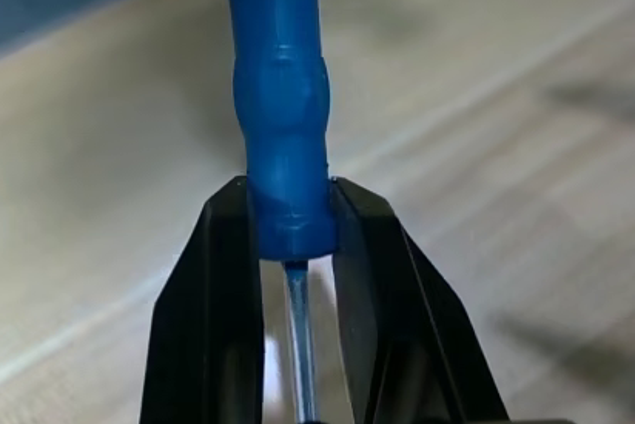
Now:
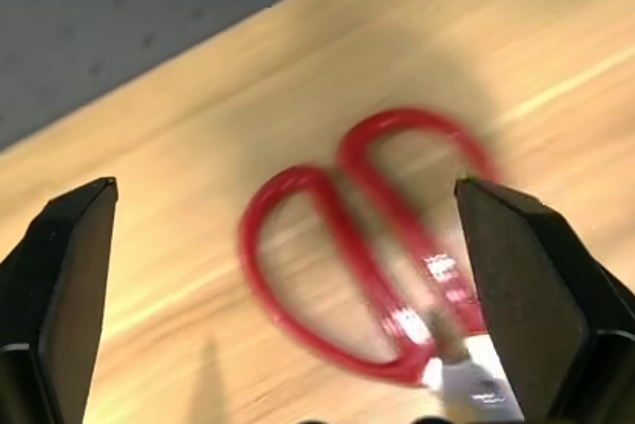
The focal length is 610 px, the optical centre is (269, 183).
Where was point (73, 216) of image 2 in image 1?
on the gripper
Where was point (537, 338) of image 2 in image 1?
on the gripper
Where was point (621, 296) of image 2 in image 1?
on the gripper
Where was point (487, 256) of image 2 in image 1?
on the gripper
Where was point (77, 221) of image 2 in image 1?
on the gripper
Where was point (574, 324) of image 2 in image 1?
on the gripper
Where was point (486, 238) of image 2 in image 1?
on the gripper
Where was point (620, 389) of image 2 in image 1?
on the gripper
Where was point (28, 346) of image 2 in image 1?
on the gripper
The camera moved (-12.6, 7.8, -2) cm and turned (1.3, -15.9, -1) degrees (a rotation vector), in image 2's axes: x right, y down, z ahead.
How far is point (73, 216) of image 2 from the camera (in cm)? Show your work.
Match in image 1: it moves with the camera, so can't triangulate
Estimated depth ≈ 10.2 cm
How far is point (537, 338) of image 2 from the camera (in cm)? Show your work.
Match in image 1: it moves with the camera, so can't triangulate
Estimated depth ≈ 9.5 cm
